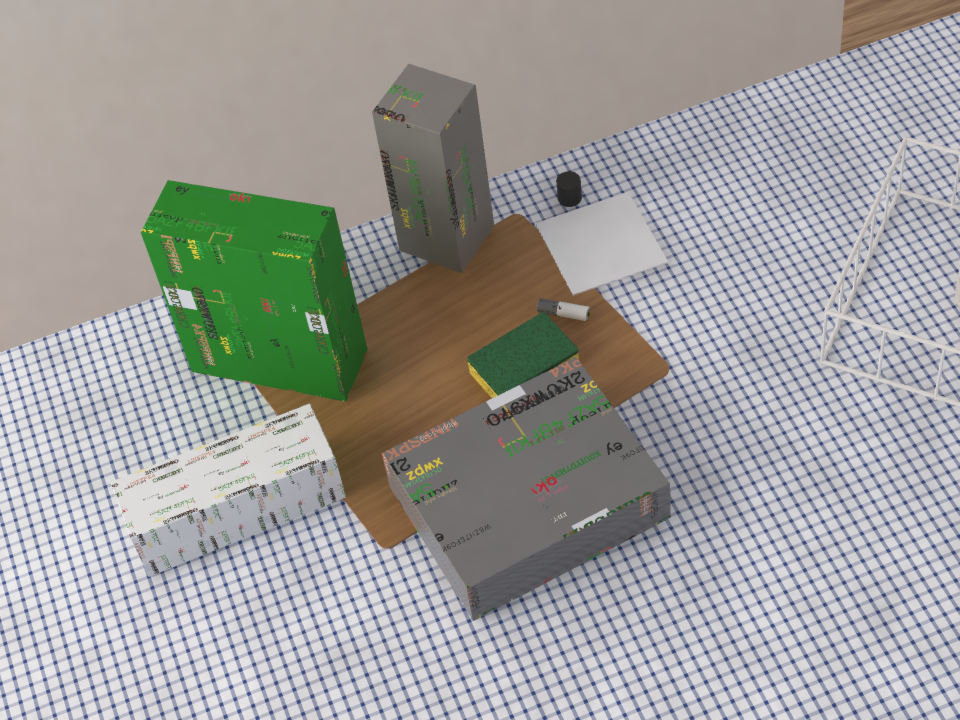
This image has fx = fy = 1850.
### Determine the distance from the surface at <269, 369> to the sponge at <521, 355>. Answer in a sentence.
The 3D distance between the surface at <269, 369> and the sponge at <521, 355> comes to 0.24 m.

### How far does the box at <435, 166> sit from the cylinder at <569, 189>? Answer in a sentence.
The cylinder at <569, 189> and the box at <435, 166> are 0.19 m apart.

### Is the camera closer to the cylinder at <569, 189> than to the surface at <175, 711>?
no

